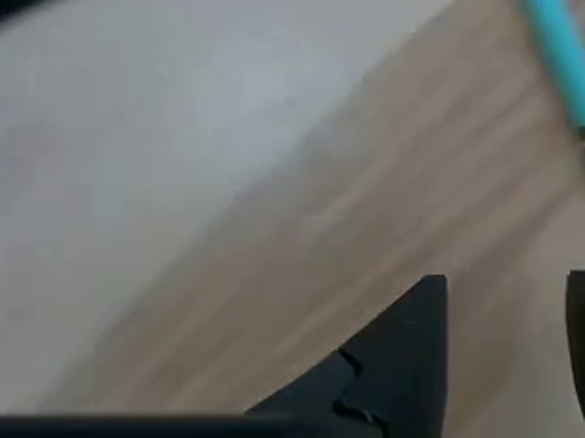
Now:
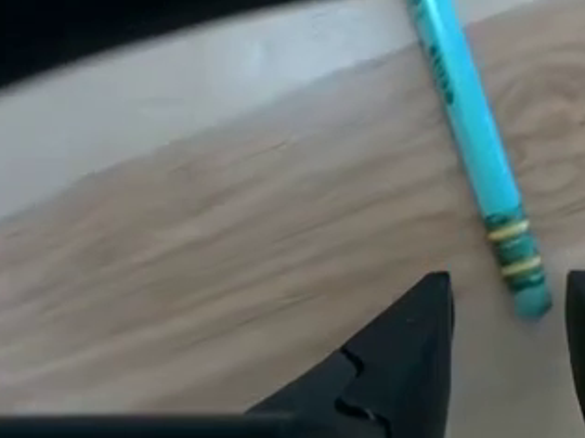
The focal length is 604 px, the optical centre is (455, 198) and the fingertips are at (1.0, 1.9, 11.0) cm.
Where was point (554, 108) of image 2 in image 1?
out of view
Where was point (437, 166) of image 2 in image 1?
[525, 80]
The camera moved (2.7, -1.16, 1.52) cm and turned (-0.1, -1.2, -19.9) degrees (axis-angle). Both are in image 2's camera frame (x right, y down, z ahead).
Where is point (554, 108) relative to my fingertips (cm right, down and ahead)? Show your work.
Match in image 1: out of view, so can't triangulate
Depth ≈ 11.2 cm
Right of the camera = (x - centre x) · depth / focal length = (554 - 455) · 11.2 / 604 = 1.8 cm
Down from the camera = (y - centre y) · depth / focal length = (108 - 198) · 11.2 / 604 = -1.7 cm
From the fingertips = (right, down, depth) - fingertips = (1.8, -1.7, 11.2) - (1.0, 1.9, 11.0) = (0.8, -3.6, 0.2) cm
Between the fingers? no
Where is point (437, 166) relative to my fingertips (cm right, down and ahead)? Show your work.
Match in image 1: (525, 80)
Lens distortion: small
With the camera's turn undone = (525, 80) rotated by (0.1, 1.2, 19.9) degrees = (574, 112)
Disparity in x = 574 - 437 = 137 px
Pixels from centre = 574 - 455 = 119 px
Depth = (focal length · move right - pixels from centre · move ahead) / disparity = (604 · 2.7 - 119 · 1.52) / 137 = (1630.8 - 180.88) / 137 = 1449.92 / 137 = 10.6 cm
Right of the camera = (x - centre x) · depth / focal length = (437 - 455) · 10.6 / 604 = -0.3 cm
Down from the camera = (y - centre y) · depth / focal length = (166 - 198) · 10.6 / 604 = -0.6 cm
From the fingertips = (right, down, depth) - fingertips = (-0.3, -0.6, 10.6) - (1.0, 1.9, 11.0) = (-1.3, -2.5, -0.4) cm
Between the fingers? no
